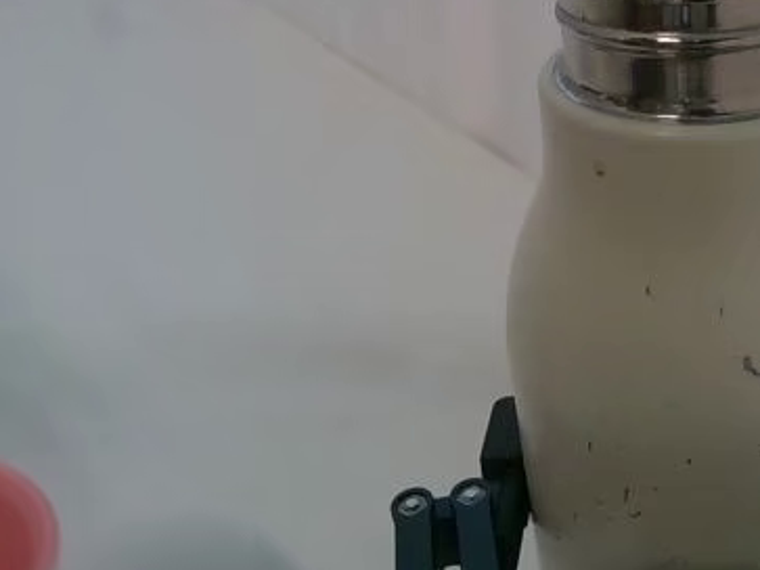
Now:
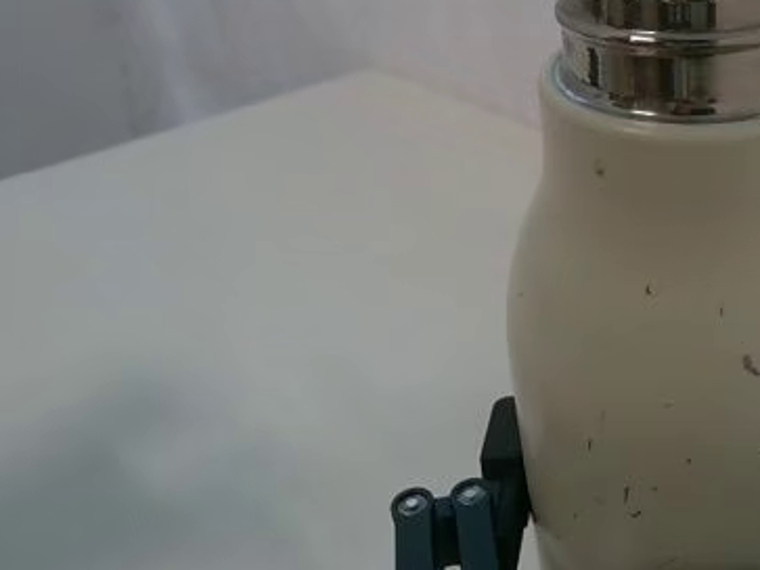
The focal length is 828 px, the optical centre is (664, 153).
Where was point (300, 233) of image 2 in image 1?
[109, 133]
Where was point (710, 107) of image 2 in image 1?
moved
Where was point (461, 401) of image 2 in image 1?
[255, 330]
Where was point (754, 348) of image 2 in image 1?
moved
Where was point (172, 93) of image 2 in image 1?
out of view
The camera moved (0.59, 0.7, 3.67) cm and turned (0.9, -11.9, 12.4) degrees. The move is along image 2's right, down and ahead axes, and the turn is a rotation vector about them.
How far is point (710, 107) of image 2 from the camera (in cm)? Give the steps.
Match in image 1: it moved, so can't triangulate
Depth ≈ 11.1 cm
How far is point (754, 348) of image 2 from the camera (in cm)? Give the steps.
Match in image 1: it moved, so can't triangulate
Depth ≈ 12.1 cm
